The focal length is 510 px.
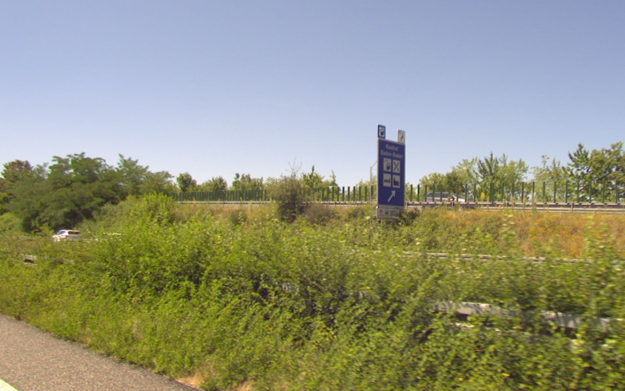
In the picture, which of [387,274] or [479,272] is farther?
[387,274]

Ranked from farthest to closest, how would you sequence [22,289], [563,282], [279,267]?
[22,289] → [279,267] → [563,282]

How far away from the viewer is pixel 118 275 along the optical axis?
28.7 feet

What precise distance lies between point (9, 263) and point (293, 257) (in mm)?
9391

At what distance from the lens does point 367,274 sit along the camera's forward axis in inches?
207

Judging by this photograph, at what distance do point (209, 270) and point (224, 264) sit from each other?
396mm

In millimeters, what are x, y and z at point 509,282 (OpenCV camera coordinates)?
(1637, 697, 4096)

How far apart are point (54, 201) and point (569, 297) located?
7427cm

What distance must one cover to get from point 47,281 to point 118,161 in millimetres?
71040

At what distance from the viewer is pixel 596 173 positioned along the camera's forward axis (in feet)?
110

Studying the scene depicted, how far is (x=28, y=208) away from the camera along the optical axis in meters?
75.9

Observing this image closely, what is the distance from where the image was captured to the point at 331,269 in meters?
5.64

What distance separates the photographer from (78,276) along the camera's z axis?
378 inches

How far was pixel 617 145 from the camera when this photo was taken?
3378 cm

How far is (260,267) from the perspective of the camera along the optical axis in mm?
6161

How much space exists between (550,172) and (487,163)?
5164 millimetres

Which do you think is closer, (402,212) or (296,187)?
(402,212)

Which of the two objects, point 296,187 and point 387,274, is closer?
point 387,274

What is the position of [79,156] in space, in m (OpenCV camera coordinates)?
(-33.54, -5.34, 76.31)

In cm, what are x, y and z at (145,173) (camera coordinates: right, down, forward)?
(-2488, -315, 7863)

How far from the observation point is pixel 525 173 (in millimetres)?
39757

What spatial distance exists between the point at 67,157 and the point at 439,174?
181ft

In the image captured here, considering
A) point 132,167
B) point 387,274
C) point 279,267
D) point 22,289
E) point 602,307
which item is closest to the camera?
point 602,307
